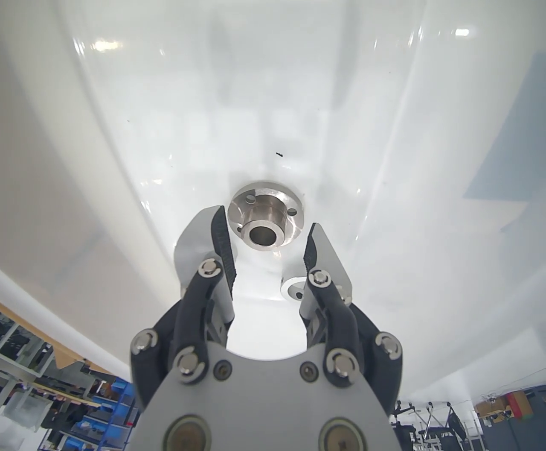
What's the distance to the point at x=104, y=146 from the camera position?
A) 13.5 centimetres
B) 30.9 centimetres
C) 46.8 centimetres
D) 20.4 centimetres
A
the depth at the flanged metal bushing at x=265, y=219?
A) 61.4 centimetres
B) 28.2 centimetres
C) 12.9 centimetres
C
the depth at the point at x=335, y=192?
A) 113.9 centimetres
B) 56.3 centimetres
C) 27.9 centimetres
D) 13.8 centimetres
D
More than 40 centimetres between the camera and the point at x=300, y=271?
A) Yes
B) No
B
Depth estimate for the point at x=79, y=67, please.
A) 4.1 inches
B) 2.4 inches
A
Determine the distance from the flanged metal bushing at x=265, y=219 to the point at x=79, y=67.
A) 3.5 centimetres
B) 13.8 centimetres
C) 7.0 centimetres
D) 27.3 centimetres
B
